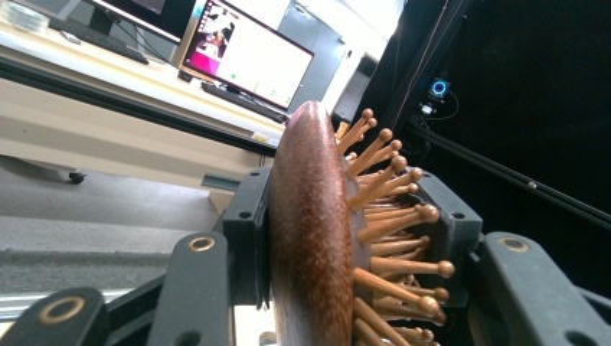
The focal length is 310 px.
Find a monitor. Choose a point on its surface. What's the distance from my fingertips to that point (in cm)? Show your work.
Where the fingertips would meet: pixel (332, 193), depth ≈ 11.4 cm
Monitor: pixel (238, 54), depth ≈ 157.6 cm
Forward = object depth - fingertip depth = 157.6 - 11.4 = 146.2 cm
Right of the fingertips ≈ -35.2 cm
Down from the fingertips ≈ -60.7 cm
Straight-line distance = √(forward² + right² + down²) = √(146.2² + (-35.2)² + (-60.7)²) = 162.2 cm
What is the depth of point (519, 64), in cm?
117.2
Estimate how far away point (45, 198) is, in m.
1.384
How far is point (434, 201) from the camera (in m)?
0.088
